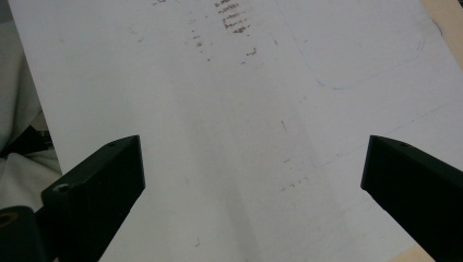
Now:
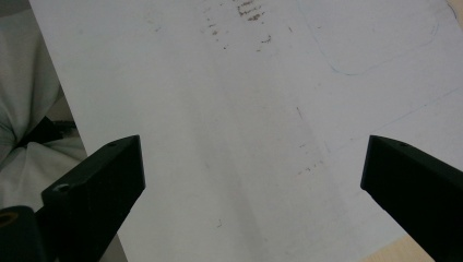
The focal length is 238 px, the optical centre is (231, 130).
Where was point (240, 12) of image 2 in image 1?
[226, 24]
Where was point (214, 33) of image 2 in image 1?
[198, 44]
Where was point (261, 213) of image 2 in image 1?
[242, 232]
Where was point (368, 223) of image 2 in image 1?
[356, 243]
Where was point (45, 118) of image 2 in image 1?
[29, 128]
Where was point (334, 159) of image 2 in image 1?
[320, 176]
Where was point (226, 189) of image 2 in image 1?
[206, 205]
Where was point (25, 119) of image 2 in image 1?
[7, 129]
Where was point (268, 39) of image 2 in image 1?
[253, 52]
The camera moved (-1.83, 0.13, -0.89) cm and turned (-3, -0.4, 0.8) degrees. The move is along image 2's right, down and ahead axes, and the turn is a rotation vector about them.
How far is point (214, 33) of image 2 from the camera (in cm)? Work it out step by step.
Same point in image 1: (198, 44)
Lens distortion: small
Corrected for the turn = (198, 44) rotated by (3, 0.4, -0.8) degrees = (198, 30)
Parallax in x = 198 - 214 = -16 px
Pixels from centre = 198 - 231 = -33 px
Depth = (focal length · move right - pixels from centre · move ahead) / parallax = (238 · (-1.83) - (-33) · (-0.89)) / (-16) = (-435.54 - 29.37) / (-16) = -464.91 / (-16) = 29.1 cm
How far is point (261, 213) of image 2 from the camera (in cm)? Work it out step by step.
Same point in image 1: (242, 232)
Lens distortion: small
Corrected for the turn = (242, 232) rotated by (3, 0.4, -0.8) degrees = (245, 217)
Parallax in x = 245 - 261 = -16 px
Pixels from centre = 245 - 231 = 14 px
Depth = (focal length · move right - pixels from centre · move ahead) / parallax = (238 · (-1.83) - 14 · (-0.89)) / (-16) = (-435.54 - (-12.46)) / (-16) = -423.08 / (-16) = 26.4 cm
